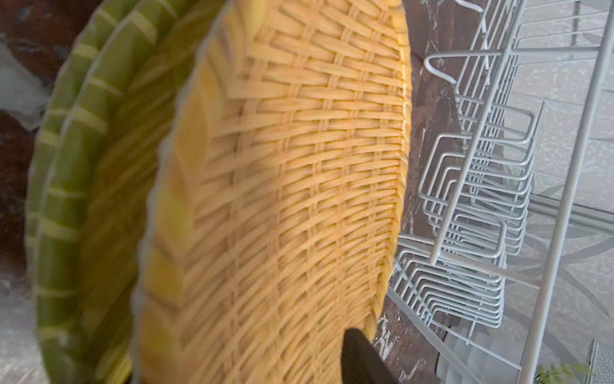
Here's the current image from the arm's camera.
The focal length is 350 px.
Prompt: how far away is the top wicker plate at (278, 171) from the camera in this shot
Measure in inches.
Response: 4.6 inches, roughly.

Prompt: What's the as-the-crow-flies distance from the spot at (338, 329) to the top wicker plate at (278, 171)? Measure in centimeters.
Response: Just about 9.1 centimeters.

